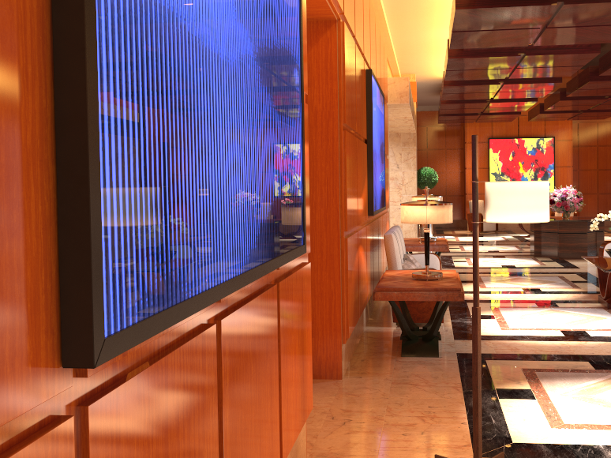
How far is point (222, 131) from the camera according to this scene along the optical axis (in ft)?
6.20

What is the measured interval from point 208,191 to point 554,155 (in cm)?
2084

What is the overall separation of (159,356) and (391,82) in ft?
32.7

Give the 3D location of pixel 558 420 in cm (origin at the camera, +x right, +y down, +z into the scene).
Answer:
(152, 115, 416)

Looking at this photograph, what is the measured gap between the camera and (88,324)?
116 cm

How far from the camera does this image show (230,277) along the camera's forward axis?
6.43 ft

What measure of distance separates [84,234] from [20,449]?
33 cm

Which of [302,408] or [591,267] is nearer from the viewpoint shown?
[302,408]

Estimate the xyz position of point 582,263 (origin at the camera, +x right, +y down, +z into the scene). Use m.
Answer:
(4.94, 0.61, 12.24)

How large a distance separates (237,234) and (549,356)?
14.4ft

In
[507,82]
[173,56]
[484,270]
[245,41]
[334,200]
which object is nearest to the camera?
[173,56]

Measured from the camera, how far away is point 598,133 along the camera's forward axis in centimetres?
2280

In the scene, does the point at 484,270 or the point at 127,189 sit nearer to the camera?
the point at 127,189

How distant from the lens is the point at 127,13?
130 centimetres

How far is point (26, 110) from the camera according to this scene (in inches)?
42.3

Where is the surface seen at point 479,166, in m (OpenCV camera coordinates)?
(5.41, -1.95, 21.43)

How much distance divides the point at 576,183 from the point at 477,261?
21.4m

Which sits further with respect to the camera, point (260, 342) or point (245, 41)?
point (260, 342)

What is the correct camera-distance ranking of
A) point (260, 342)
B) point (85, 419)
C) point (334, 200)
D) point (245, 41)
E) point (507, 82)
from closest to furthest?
point (85, 419) → point (245, 41) → point (260, 342) → point (334, 200) → point (507, 82)

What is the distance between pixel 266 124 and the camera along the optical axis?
240cm

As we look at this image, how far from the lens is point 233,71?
1997mm

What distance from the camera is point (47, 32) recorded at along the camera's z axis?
1132 millimetres

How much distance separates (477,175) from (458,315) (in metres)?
4.54
